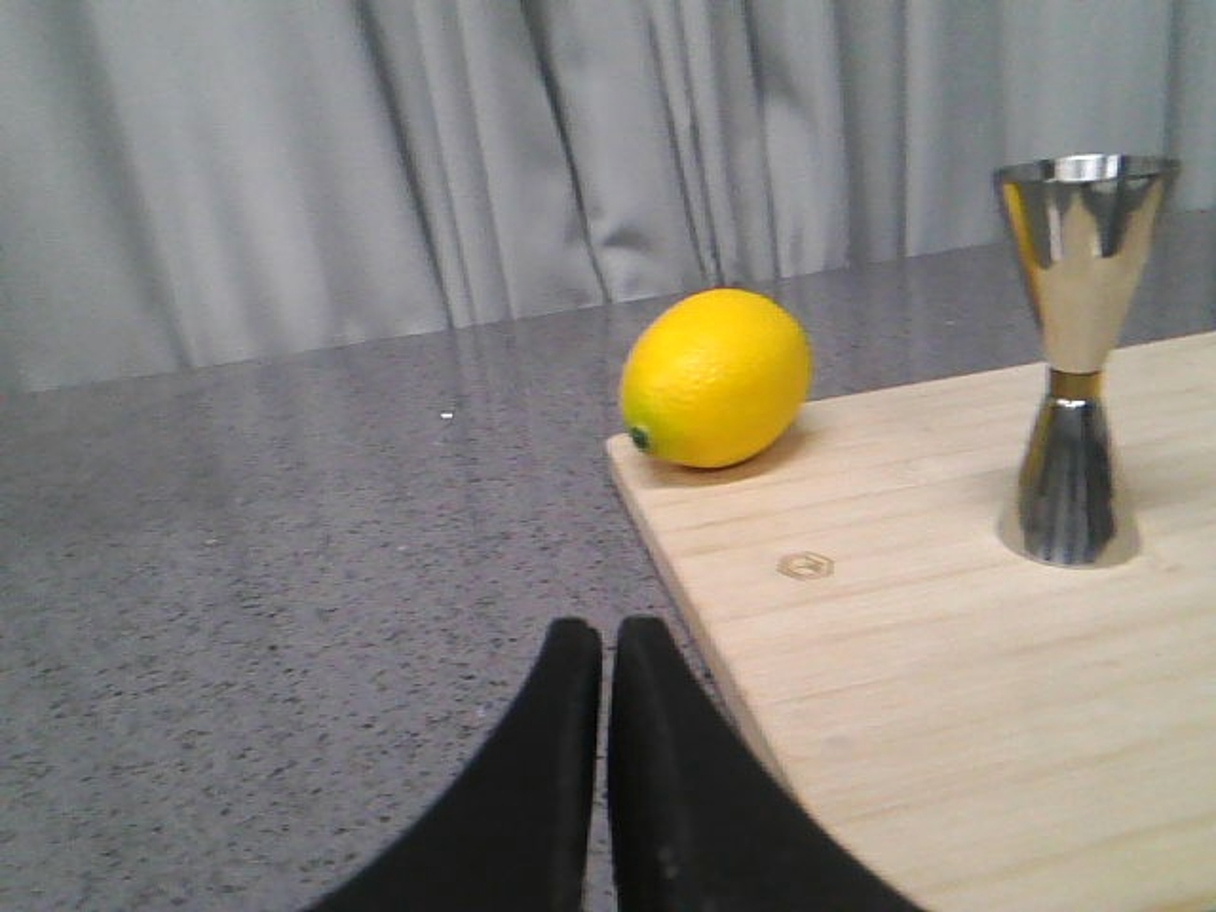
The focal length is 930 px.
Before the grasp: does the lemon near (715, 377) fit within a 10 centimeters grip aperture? yes
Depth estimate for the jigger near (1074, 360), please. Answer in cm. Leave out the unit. 27.3
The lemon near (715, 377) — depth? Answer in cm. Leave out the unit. 34.1
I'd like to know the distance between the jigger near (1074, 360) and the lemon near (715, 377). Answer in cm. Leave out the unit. 11.8
